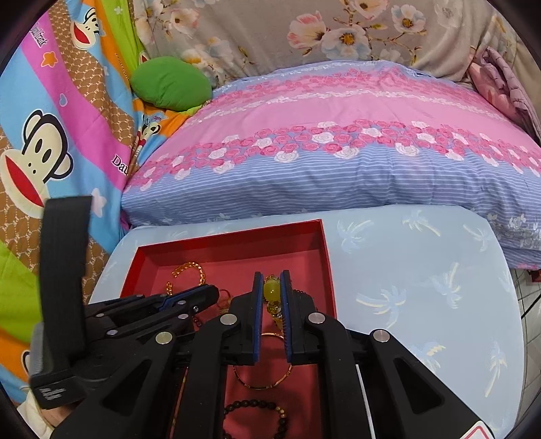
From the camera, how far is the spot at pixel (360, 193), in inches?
10.5 inches
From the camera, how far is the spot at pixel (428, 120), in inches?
11.9 inches
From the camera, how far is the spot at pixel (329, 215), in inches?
10.1 inches
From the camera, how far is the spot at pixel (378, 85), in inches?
18.9 inches
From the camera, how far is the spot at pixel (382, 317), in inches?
6.3 inches
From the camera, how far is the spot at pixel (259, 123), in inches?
16.5 inches
